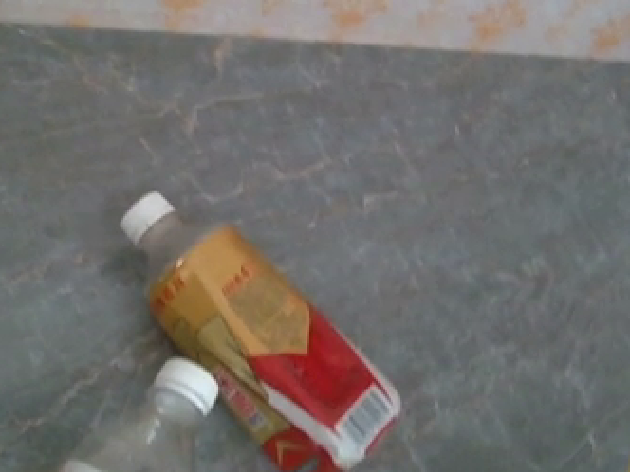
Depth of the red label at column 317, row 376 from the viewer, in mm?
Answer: 387 millimetres.
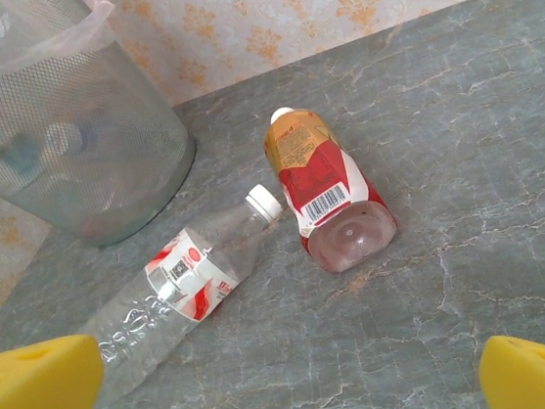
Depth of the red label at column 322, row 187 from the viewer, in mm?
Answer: 264 millimetres.
